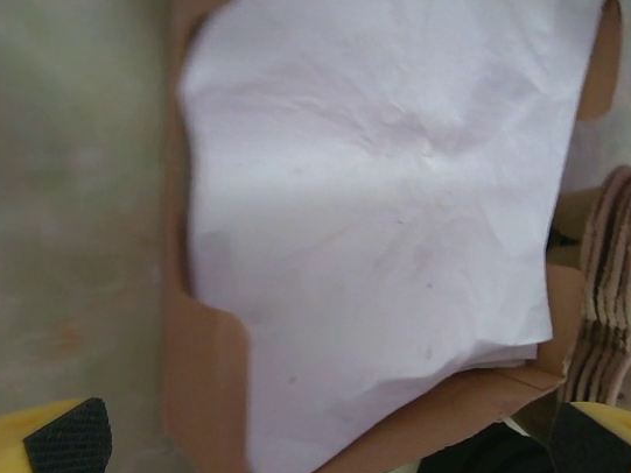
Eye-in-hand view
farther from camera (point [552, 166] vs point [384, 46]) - point [552, 166]
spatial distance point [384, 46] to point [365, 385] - 13.5 cm
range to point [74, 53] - 14.0 cm
